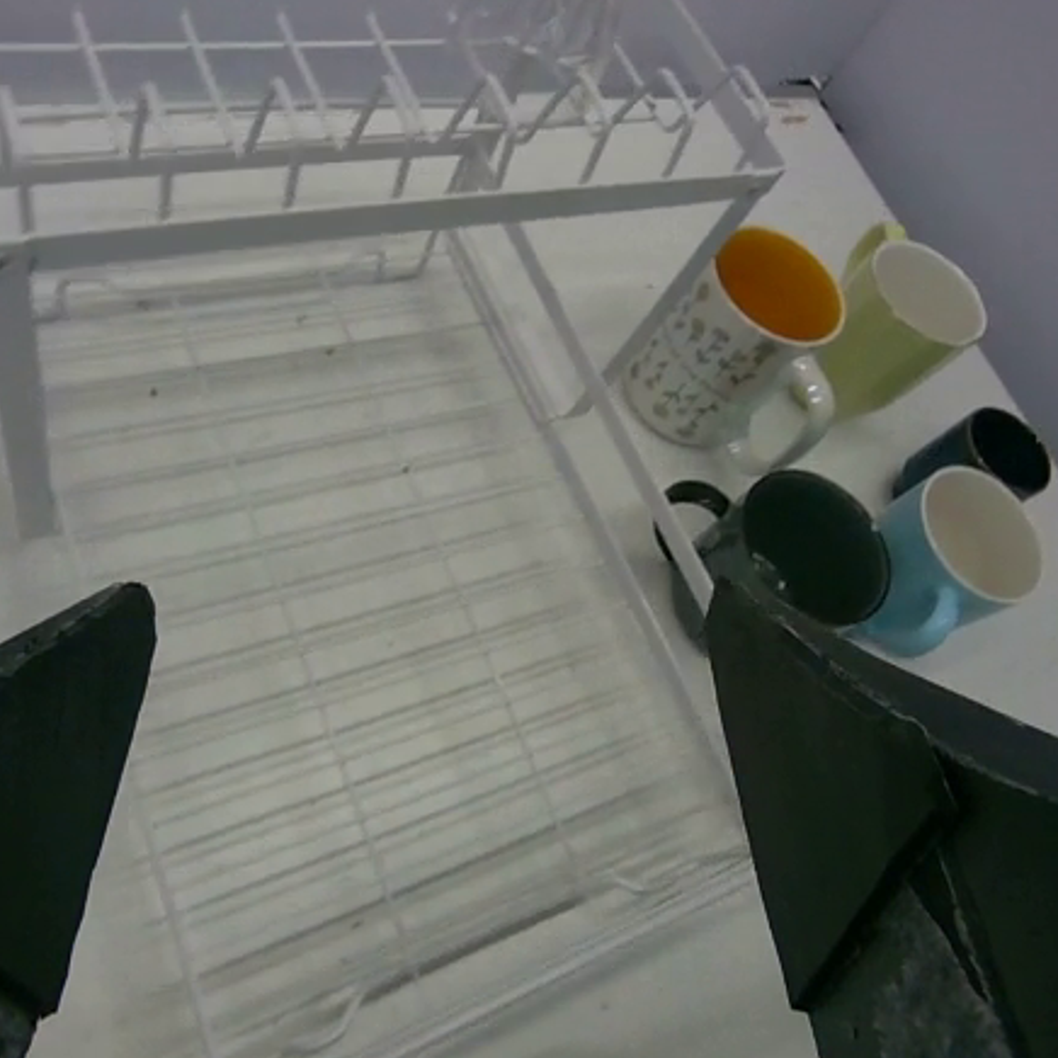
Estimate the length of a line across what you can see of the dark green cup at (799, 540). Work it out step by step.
True span ≈ 12.6 cm
Endpoints: (674, 485), (890, 580)
Span in the image = √((890 − 674)² + (580 − 485)²) = 236 px
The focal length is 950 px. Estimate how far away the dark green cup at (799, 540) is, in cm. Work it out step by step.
Distance from the camera = focal length × true span ÷ span in the image = 950 × 12.6 ÷ 236 = 50.7 cm
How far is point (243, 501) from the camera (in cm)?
50.3
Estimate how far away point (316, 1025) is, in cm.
39.9
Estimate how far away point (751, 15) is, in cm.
78.9
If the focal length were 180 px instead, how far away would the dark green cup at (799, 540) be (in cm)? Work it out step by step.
Distance from the camera = focal length × true span ÷ span in the image = 180 × 12.6 ÷ 236 = 9.6 cm
